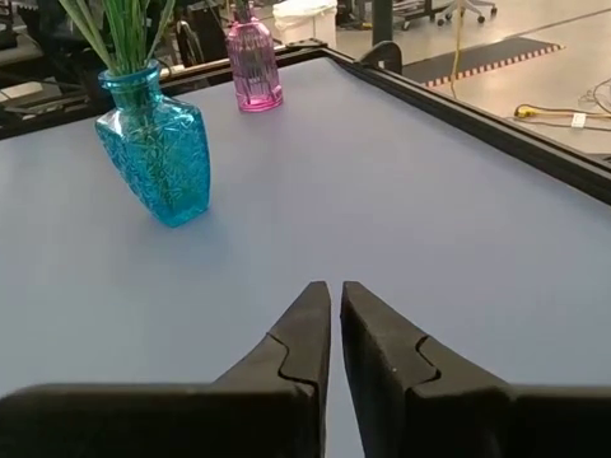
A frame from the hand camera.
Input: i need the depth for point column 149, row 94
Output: About 30.5 centimetres
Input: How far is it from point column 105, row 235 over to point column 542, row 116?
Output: About 266.0 centimetres
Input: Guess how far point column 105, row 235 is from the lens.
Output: About 35.5 centimetres
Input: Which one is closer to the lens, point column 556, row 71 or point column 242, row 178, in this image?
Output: Point column 242, row 178
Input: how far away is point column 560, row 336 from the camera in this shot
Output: About 22.0 centimetres
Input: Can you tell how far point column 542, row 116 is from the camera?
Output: About 240.5 centimetres
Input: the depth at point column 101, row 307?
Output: About 28.2 centimetres
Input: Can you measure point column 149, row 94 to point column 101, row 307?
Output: About 15.9 centimetres
